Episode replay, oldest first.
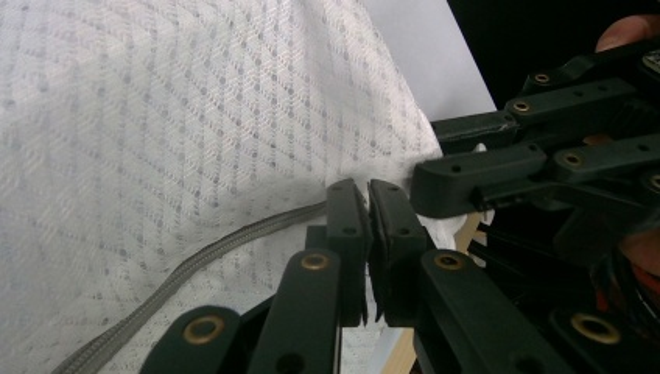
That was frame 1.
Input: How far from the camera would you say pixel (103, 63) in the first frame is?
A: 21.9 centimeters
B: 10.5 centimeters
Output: B
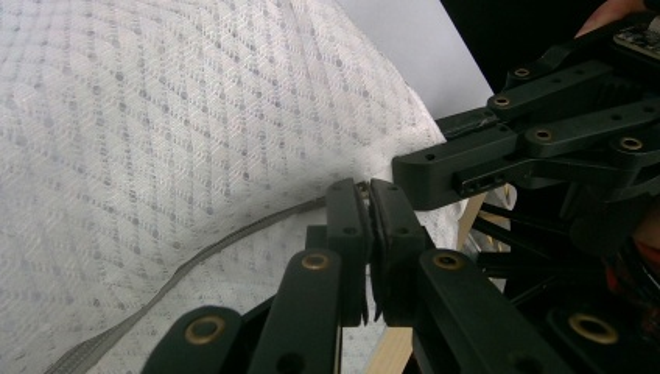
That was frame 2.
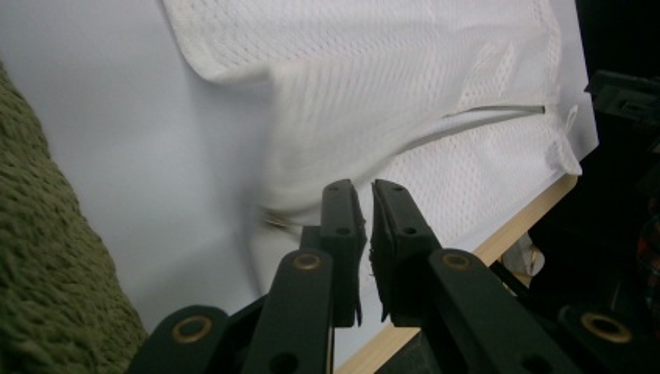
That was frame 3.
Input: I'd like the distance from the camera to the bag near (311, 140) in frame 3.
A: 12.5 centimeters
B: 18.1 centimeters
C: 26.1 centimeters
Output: B
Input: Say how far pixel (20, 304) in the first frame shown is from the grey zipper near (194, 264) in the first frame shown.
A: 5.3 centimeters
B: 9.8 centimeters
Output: A
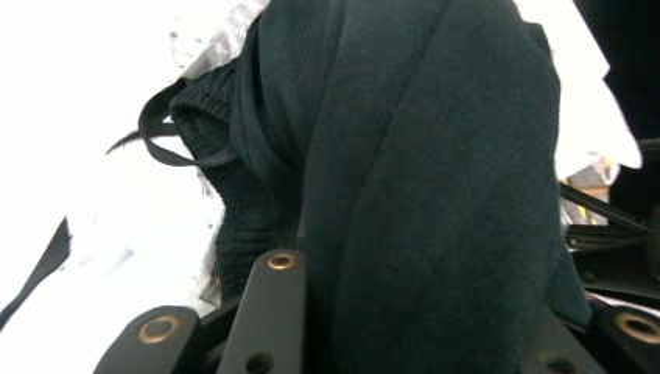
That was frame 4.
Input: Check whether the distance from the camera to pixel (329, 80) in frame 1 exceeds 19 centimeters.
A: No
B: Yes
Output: A
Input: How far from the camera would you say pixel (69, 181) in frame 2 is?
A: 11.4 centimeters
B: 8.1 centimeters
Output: A
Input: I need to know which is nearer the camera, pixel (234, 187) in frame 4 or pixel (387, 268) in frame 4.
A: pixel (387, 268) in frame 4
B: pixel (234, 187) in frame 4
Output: A
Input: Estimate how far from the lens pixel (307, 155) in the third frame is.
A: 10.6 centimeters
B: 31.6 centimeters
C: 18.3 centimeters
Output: C
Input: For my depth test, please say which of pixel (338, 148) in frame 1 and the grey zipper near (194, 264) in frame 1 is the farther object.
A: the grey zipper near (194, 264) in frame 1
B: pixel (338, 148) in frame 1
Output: B
